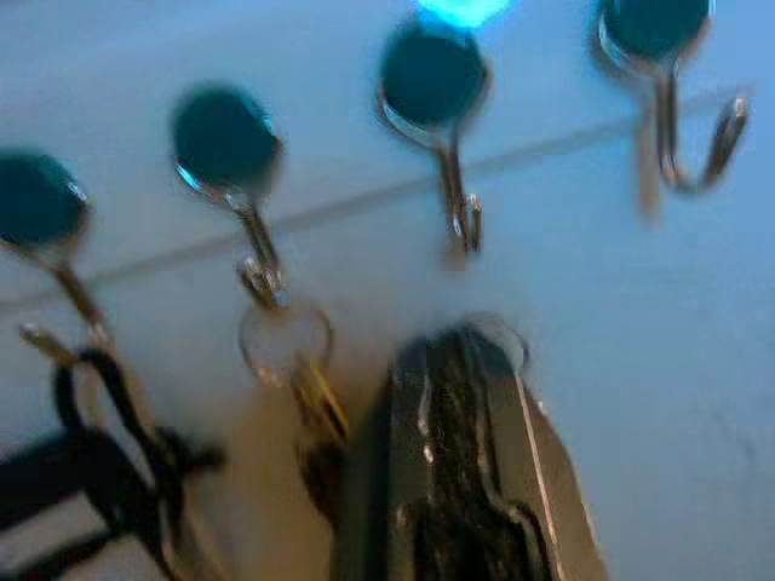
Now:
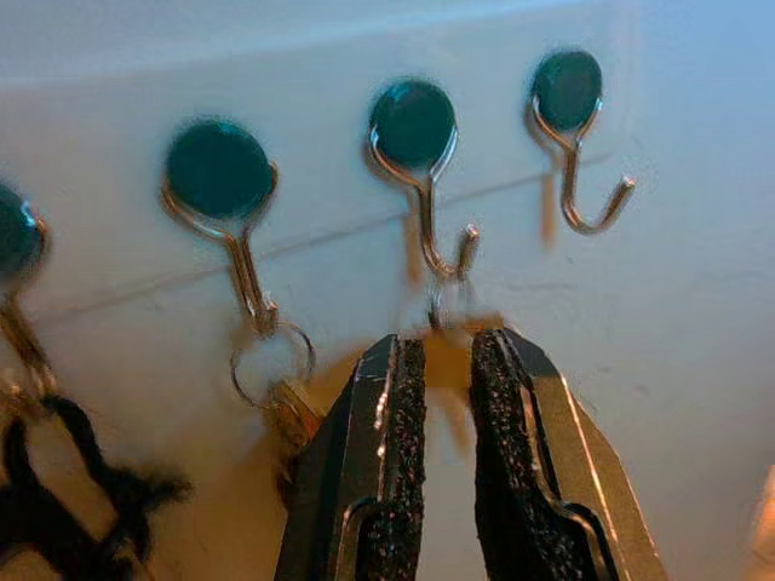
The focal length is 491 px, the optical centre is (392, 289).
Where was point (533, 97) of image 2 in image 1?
[599, 20]
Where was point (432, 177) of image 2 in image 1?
[458, 136]
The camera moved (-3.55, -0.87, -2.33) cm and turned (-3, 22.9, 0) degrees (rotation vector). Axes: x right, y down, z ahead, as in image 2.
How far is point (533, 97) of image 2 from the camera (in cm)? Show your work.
In image 1: (599, 20)
Lens distortion: small
With the camera's turn undone = (599, 20) rotated by (3, -22.9, 0) degrees = (394, 9)
Parallax in x = 394 - 533 = -139 px
Pixels from centre = 394 - 392 = 2 px
Depth = (focal length × move right - pixels from centre × move ahead) / parallax = (491 × (-3.55) - 2 × (-2.33)) / (-139) = (-1743.05 - (-4.66)) / (-139) = -1738.39 / (-139) = 12.5 cm
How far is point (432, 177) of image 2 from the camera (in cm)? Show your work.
In image 1: (458, 136)
Lens distortion: small
With the camera's turn undone = (458, 136) rotated by (3, -22.9, 0) degrees = (258, 102)
Parallax in x = 258 - 432 = -174 px
Pixels from centre = 258 - 392 = -134 px
Depth = (focal length × move right - pixels from centre × move ahead) / parallax = (491 × (-3.55) - (-134) × (-2.33)) / (-174) = (-1743.05 - 312.22) / (-174) = -2055.27 / (-174) = 11.8 cm
